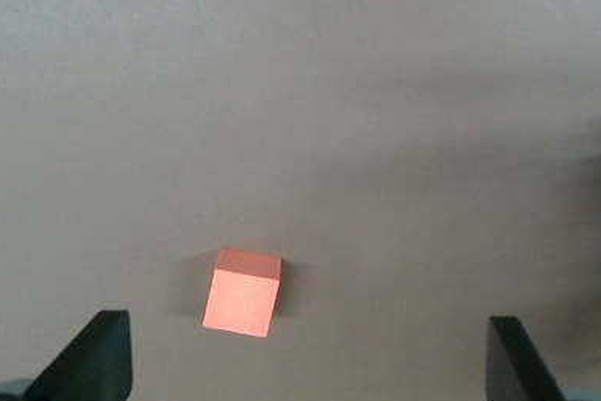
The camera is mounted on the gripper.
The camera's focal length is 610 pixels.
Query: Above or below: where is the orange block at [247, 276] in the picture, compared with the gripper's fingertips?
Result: above
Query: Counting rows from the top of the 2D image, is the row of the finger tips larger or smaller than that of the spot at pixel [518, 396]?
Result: smaller
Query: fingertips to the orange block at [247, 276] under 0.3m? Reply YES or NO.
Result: NO
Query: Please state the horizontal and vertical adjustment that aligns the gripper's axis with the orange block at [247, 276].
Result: 0.086m left; 0.123m down
